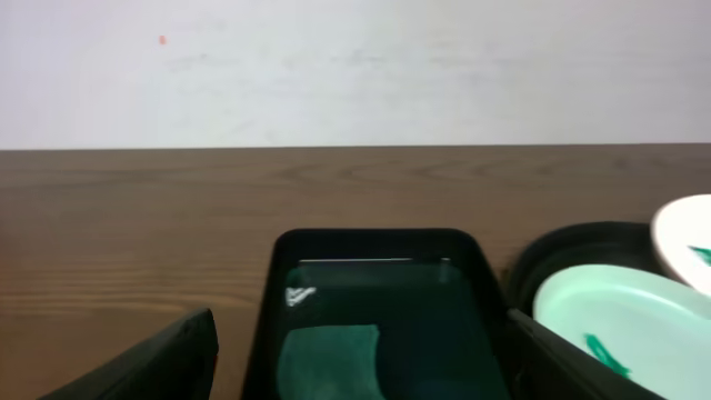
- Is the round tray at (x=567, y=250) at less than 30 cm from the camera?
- No
